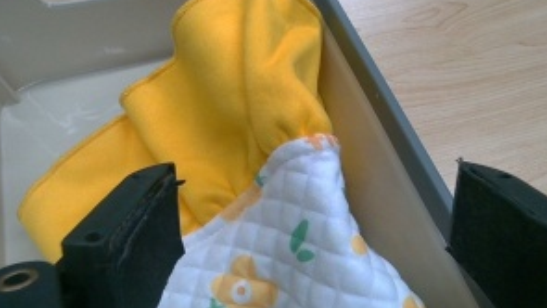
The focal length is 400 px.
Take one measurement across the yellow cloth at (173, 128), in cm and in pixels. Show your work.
True size: about 16.5 cm
Edge pixels: (31, 234), (319, 21)
Size in pixels = sqrt((319 - 31)^2 + (234 - 21)^2) = 358 px
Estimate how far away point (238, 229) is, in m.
0.17
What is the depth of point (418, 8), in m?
0.32
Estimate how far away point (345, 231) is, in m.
0.13
